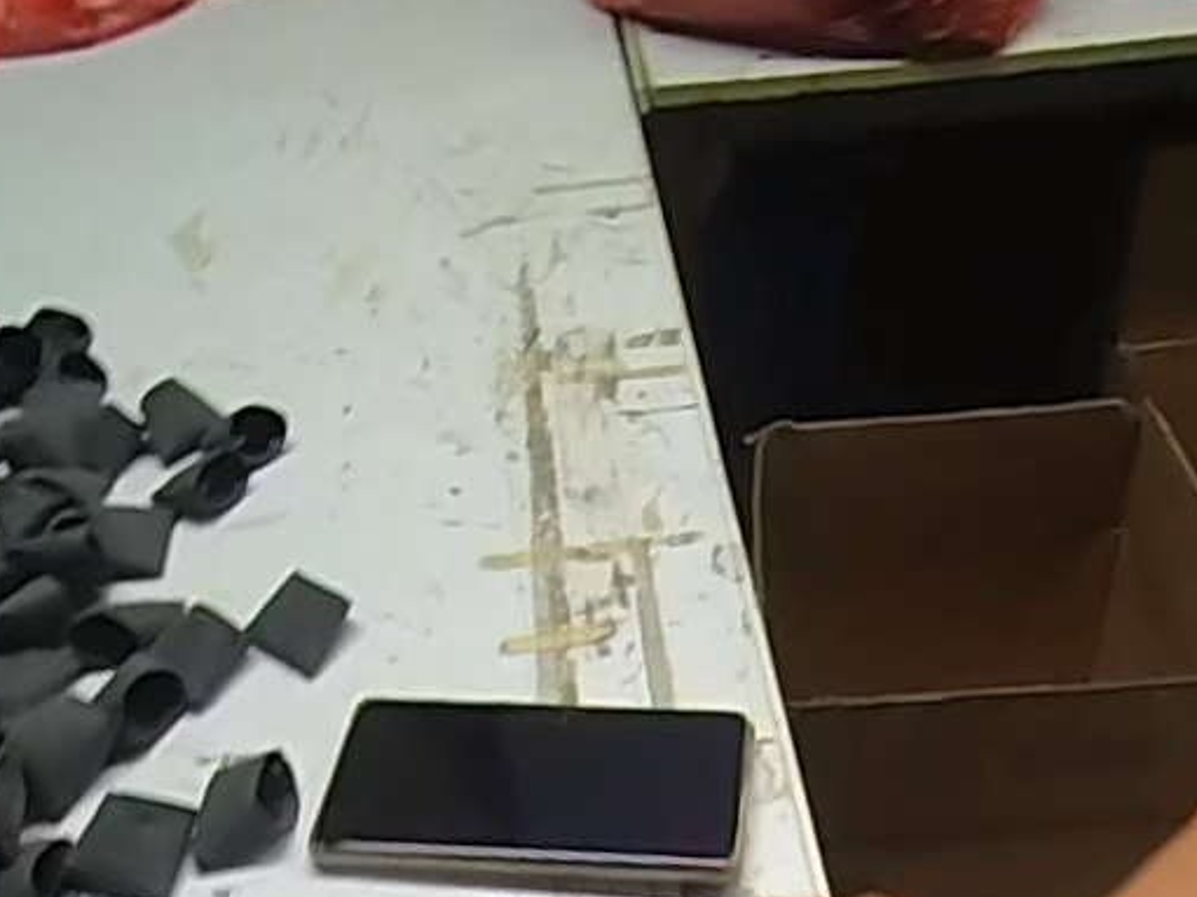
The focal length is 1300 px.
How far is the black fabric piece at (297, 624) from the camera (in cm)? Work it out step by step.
Edge pixels: (322, 584), (277, 661)
Real span ≈ 3.9 cm
Span in pixels = √((322 - 277)² + (661 - 584)²) = 89 px
Depth = focal length · real span / span in pixels = 1300 · 3.9 / 89 = 57.0 cm
